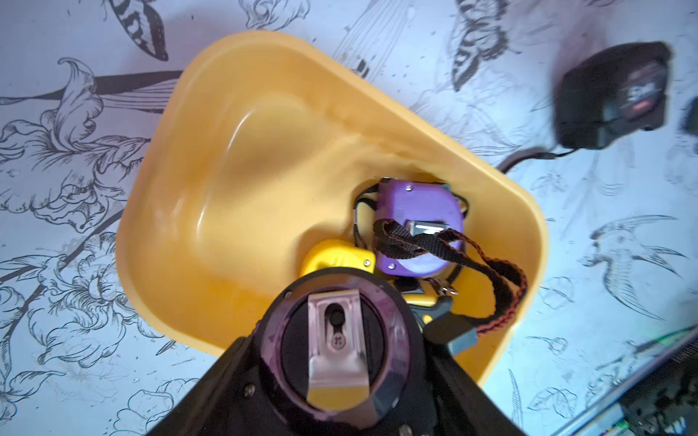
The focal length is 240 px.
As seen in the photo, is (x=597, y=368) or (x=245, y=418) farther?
(x=597, y=368)

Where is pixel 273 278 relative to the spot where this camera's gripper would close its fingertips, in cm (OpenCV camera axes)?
(-5.3, -0.2, 10.2)

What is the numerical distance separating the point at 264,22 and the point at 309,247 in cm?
15.7

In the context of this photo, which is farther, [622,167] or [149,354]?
[622,167]

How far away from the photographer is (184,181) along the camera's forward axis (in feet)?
0.53

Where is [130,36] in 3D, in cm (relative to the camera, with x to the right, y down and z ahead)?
(-13.7, -10.9, 16.0)

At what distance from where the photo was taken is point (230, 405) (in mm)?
66

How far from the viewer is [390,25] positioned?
185 mm

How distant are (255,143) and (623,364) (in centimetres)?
45.4

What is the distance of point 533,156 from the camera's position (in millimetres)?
216

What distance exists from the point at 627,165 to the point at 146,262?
0.41m

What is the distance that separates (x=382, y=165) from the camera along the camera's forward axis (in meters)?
0.20

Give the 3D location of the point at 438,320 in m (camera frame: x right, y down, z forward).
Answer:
(0.036, 0.036, 0.088)

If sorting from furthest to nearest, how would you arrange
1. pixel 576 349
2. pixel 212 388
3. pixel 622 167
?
pixel 576 349, pixel 622 167, pixel 212 388

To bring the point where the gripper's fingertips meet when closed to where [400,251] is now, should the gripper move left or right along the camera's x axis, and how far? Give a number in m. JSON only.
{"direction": "right", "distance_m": 0.044}

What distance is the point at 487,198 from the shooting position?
17.1cm

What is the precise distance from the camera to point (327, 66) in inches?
4.84

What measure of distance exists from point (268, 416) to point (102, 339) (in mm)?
202

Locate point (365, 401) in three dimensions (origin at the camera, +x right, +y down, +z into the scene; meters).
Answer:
(0.008, 0.051, 0.071)

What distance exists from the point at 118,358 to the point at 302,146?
0.693ft

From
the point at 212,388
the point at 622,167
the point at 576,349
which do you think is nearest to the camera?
the point at 212,388

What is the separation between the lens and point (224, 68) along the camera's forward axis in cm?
12.5

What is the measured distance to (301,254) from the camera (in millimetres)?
199

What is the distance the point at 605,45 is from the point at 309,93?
268 mm

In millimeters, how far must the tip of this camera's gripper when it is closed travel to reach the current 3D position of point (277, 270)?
114

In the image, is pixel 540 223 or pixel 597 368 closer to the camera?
pixel 540 223

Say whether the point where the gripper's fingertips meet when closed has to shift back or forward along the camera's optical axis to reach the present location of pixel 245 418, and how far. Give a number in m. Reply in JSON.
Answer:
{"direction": "back", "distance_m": 0.026}
